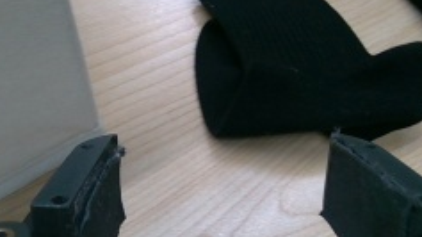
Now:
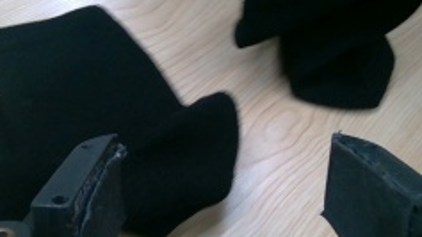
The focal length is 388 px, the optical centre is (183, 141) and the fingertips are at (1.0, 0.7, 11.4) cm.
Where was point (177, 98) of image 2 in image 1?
[364, 48]
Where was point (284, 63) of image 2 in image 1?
out of view
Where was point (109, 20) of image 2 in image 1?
out of view
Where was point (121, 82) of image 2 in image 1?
[319, 28]
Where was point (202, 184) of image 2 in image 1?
[401, 107]
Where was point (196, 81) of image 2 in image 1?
[374, 40]
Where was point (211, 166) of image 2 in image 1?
[412, 93]
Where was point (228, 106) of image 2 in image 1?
out of view
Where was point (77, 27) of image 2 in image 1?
out of view
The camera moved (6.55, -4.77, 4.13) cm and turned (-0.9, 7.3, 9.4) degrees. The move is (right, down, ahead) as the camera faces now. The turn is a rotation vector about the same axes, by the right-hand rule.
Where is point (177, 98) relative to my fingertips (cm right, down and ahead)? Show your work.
Match in image 1: (364, 48)
Lens distortion: small
Corrected for the turn = (364, 48) rotated by (0.9, -7.3, -9.4) degrees = (291, 23)
Parallax in x = 291 − 177 = 114 px
Pixels from centre = 291 − 183 = 108 px
Depth = (focal length × move right − pixels from centre × move ahead) ÷ parallax = (388 × 6.55 − 108 × 4.13) ÷ 114 = (2541.4 − 446.04) ÷ 114 = 2095.36 ÷ 114 = 18.4 cm
Right of the camera = (x − centre x) × depth ÷ focal length = (177 − 183) × 18.4 ÷ 388 = -0.3 cm
Down from the camera = (y − centre y) × depth ÷ focal length = (98 − 141) × 18.4 ÷ 388 = -2.0 cm
Offset = (right, down, depth) − fingertips = (-0.3, -2.0, 18.4) − (1.0, 0.7, 11.4) = (-1.3, -2.7, 7.0) cm
Between the fingers? no
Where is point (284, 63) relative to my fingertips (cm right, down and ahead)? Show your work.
Match in image 1: out of view, so can't triangulate
Estimated depth ≈ 20.8 cm
Right of the camera = (x − centre x) × depth ÷ focal length = (284 − 183) × 20.8 ÷ 388 = 5.4 cm
Down from the camera = (y − centre y) × depth ÷ focal length = (63 − 141) × 20.8 ÷ 388 = -4.2 cm
Offset = (right, down, depth) − fingertips = (5.4, -4.2, 20.8) − (1.0, 0.7, 11.4) = (4.4, -4.9, 9.4) cm
Between the fingers? no
